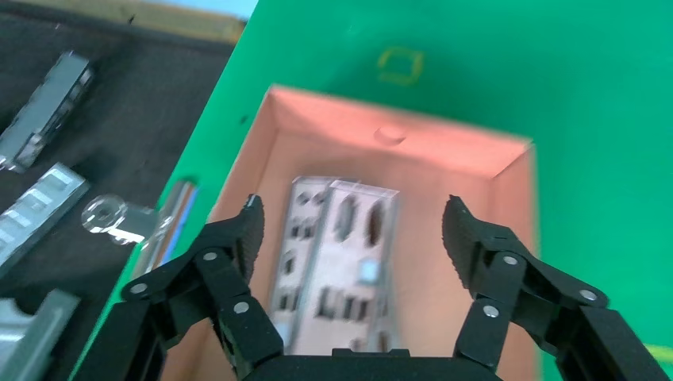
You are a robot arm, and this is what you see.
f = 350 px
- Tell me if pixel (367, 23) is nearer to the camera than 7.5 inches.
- No
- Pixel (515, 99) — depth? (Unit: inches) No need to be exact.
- 12 inches
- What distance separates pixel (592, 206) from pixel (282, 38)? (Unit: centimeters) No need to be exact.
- 30 centimeters
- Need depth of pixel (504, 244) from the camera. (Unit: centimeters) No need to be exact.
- 12 centimeters
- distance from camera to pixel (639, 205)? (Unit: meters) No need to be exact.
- 0.28 meters
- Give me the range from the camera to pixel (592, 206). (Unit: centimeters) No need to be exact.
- 27 centimeters
